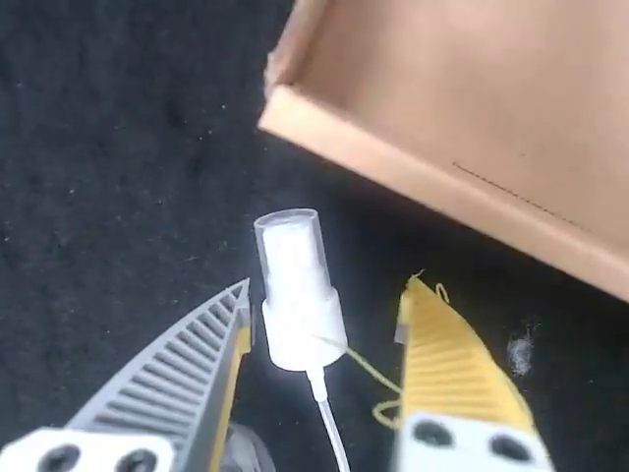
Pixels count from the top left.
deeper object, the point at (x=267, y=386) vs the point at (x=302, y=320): The point at (x=267, y=386)
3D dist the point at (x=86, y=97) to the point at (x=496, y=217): 110mm
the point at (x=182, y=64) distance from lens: 121mm
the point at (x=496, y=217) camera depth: 83mm
